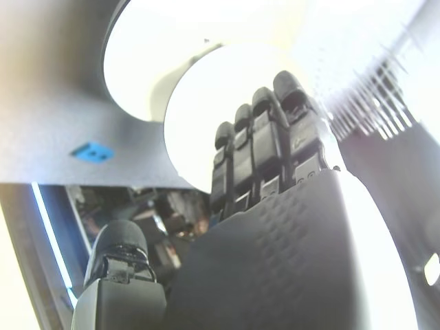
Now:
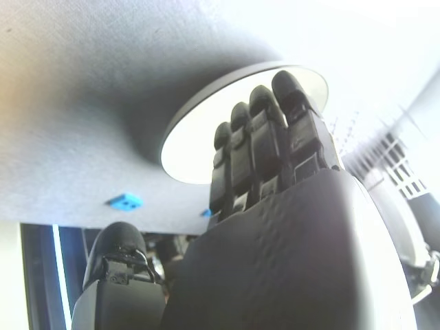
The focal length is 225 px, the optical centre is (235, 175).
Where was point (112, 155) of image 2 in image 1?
[54, 91]
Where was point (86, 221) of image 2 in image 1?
[56, 177]
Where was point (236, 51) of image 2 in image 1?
out of view
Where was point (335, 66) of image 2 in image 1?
out of view
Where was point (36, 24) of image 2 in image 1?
out of view
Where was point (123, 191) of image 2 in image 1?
[87, 140]
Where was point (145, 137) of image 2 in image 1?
[89, 65]
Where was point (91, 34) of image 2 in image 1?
out of view
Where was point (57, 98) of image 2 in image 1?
out of view
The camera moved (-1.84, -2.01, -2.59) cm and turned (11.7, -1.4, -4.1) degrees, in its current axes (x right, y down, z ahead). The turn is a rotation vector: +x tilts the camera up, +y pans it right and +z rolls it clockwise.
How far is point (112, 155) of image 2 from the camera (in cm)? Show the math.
Match in image 1: (54, 91)
Lens distortion: small
With the camera's turn undone = (54, 91) rotated by (-11.7, 1.4, 4.1) degrees = (77, 130)
Shift in x = 77 - 112 = -35 px
Pixels from centre = 77 - 235 = -158 px
Depth = (focal length * move right - pixels from centre * move ahead) / shift = (225 * (-1.84) - (-158) * (-2.59)) / (-35) = (-414 - 409.22) / (-35) = -823.22 / (-35) = 23.5 cm
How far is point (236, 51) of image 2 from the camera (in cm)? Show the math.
Match in image 1: out of view, so can't triangulate
Depth: about 17.7 cm
